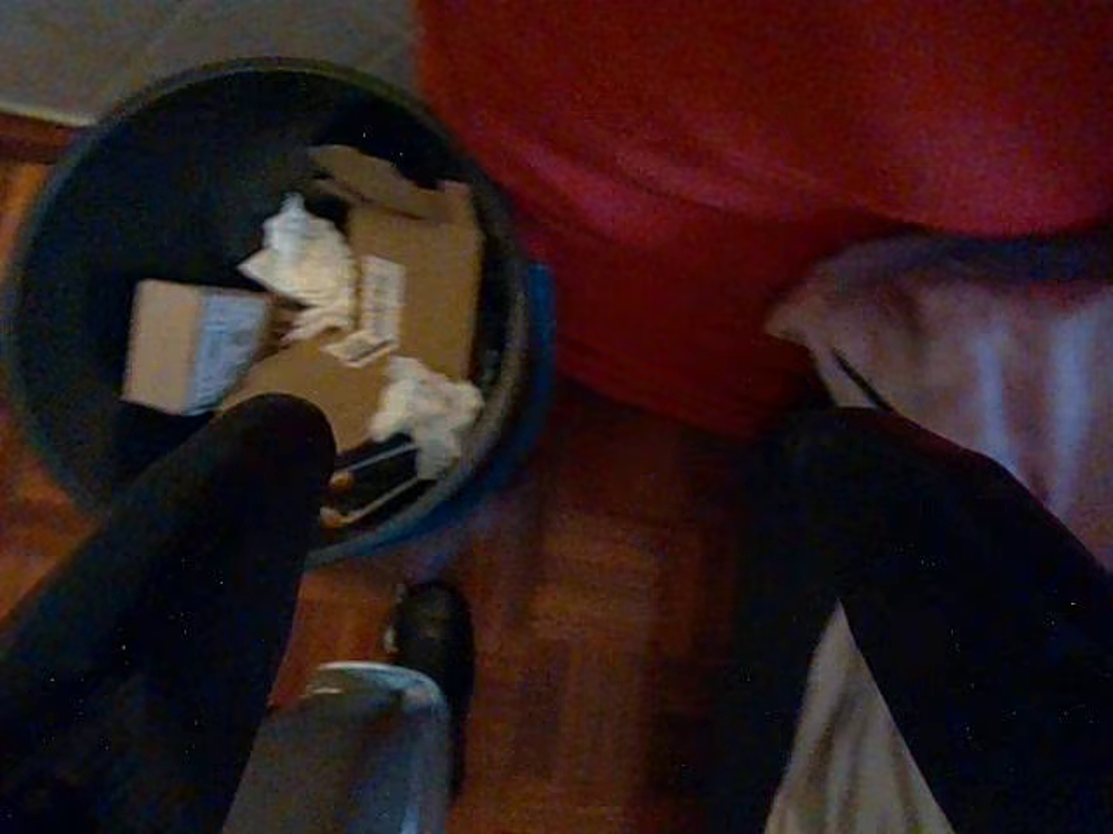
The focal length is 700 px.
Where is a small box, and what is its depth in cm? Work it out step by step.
Position in the image: (195, 334)
Endpoints: (188, 412), (204, 286)
Span in the image = √((204 − 188)² + (412 − 286)²) = 127 px
Real span ≈ 8.5 cm
Depth = focal length × real span ÷ span in the image = 700 × 8.5 ÷ 127 = 46.9 cm
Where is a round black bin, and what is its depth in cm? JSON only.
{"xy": [167, 190], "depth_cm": 45.4}
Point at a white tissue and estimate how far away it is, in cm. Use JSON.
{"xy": [426, 407], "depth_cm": 43.4}
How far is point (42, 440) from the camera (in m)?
0.388
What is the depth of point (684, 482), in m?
0.647
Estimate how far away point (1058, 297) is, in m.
0.244
